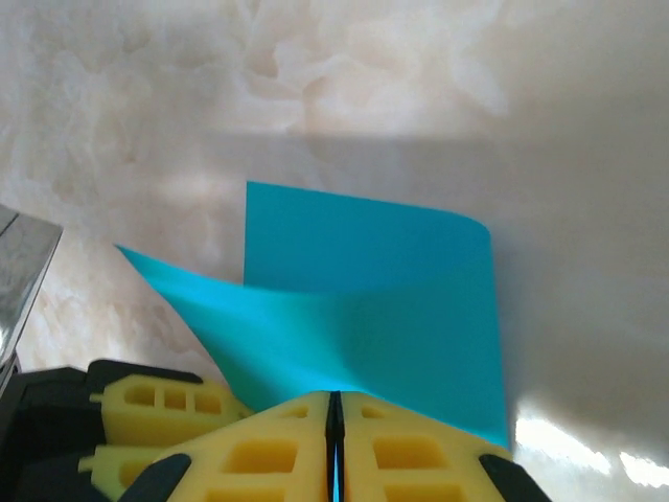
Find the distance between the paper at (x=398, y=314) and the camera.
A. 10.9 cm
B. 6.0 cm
A
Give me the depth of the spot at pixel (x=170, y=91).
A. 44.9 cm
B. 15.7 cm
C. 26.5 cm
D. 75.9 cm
B
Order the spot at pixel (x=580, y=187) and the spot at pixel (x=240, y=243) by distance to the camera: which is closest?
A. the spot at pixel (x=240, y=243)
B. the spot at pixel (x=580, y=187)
B
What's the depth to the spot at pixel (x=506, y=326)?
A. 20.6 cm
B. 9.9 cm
B
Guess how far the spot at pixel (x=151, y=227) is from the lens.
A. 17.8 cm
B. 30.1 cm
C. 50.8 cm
A
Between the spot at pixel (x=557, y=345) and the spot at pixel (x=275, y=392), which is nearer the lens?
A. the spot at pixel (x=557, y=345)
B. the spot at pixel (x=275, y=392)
A
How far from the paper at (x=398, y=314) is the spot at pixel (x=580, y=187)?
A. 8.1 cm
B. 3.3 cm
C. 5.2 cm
C
